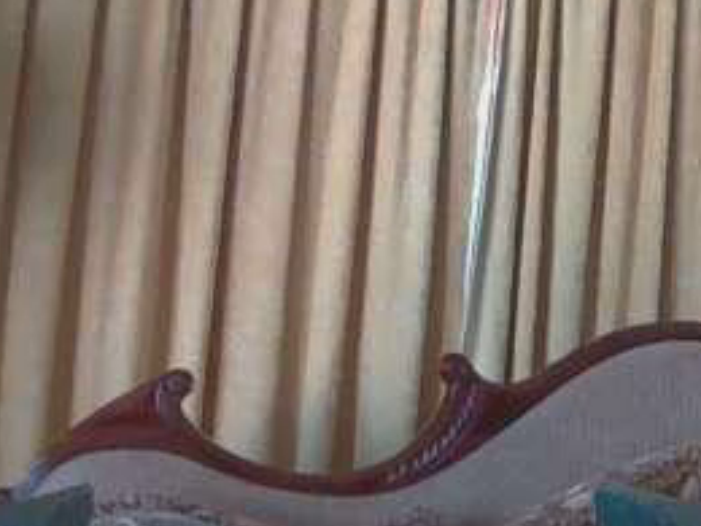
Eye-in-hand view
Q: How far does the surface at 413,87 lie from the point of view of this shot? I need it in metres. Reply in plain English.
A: Close to 2.73 metres.
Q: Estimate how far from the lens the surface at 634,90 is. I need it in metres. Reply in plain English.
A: Approximately 2.87 metres.
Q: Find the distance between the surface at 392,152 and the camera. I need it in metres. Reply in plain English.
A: 2.73 metres from the camera.
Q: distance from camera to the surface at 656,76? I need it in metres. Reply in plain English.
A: Maybe 2.87 metres.
